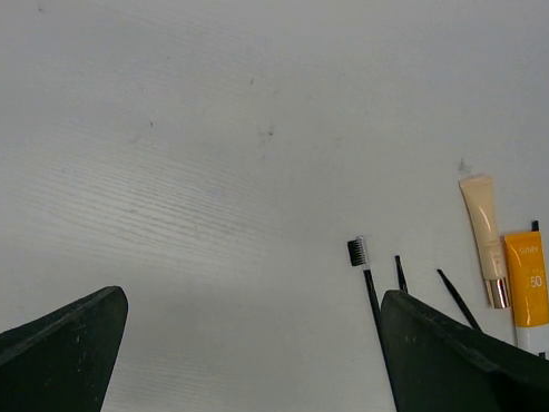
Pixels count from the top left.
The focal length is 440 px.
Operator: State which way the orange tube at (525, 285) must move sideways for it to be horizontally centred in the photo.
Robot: left
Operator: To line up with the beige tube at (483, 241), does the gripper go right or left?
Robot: right
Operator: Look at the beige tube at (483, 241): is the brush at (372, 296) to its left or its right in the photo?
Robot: left
